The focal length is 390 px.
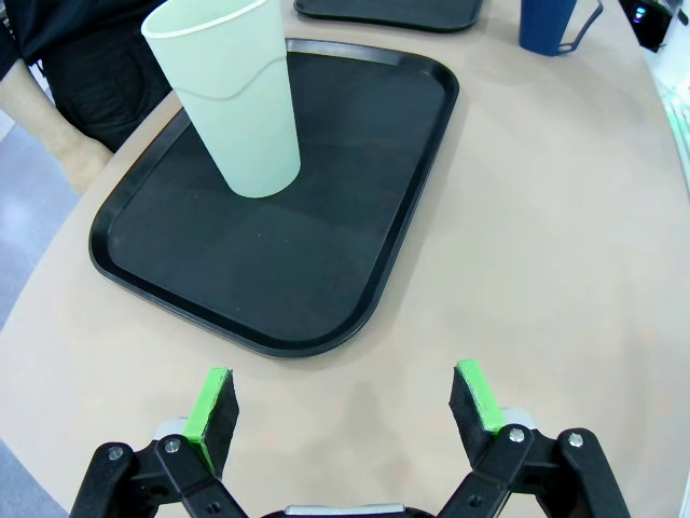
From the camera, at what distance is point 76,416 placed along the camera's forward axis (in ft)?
0.775

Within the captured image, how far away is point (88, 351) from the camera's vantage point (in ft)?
0.859

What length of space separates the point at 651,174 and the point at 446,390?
0.311 meters

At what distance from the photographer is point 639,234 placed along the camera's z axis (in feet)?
0.887

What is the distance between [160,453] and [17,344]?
0.313 m

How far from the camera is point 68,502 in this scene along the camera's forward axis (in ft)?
0.662

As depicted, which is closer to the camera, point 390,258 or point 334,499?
point 334,499

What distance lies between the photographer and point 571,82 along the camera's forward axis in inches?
14.70

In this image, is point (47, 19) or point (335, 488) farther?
point (47, 19)

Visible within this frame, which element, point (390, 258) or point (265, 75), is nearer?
point (265, 75)

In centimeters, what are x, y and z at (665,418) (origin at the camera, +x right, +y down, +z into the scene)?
(23.3, 11.0, 19.6)

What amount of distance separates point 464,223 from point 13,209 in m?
2.461

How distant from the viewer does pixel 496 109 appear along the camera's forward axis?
1.149 ft

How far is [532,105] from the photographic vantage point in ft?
1.157

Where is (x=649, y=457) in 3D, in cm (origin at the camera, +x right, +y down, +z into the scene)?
(21.1, 13.2, 18.5)

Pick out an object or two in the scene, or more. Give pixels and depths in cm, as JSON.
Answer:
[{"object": "tall pale mint-green tumbler", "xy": [229, 96], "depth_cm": 21.7}]

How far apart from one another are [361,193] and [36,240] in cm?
198.4

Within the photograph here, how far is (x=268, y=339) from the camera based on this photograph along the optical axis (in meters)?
0.252
